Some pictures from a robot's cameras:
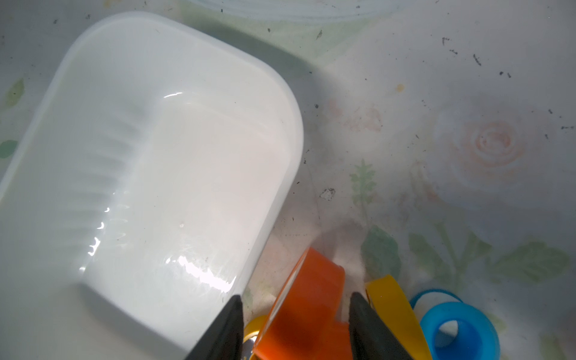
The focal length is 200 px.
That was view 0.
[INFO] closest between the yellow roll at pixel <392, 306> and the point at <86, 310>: The yellow roll at pixel <392, 306>
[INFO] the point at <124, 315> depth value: 18.0 cm
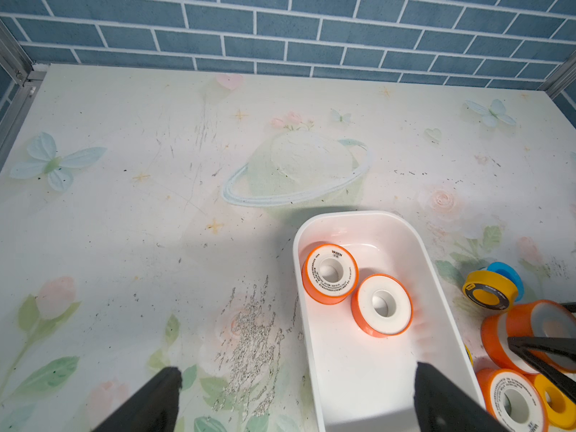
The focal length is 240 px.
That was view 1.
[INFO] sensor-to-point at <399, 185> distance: 42.5 cm
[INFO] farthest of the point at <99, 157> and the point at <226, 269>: The point at <99, 157>
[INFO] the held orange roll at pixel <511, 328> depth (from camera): 27.3 cm
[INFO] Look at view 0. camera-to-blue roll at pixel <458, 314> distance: 14.2 cm
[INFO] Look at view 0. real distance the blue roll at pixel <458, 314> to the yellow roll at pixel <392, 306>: 5.6 cm
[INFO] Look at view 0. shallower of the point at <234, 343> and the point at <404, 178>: The point at <234, 343>
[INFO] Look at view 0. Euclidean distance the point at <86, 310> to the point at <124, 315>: 3.1 cm
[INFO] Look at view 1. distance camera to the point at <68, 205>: 34.9 cm
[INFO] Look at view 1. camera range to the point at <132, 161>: 39.5 cm
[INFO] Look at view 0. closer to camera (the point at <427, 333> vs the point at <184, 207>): The point at <427, 333>
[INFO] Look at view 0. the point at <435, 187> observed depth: 17.2 cm
